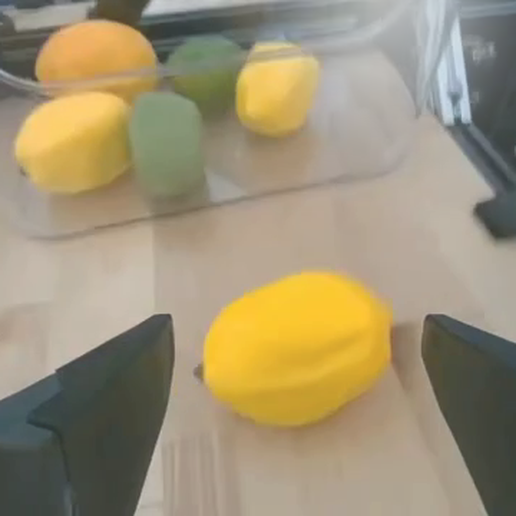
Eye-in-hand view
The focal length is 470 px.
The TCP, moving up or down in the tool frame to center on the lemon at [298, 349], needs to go 2.3 centimeters down.
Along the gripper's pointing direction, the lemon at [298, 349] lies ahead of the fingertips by 3.7 centimeters.
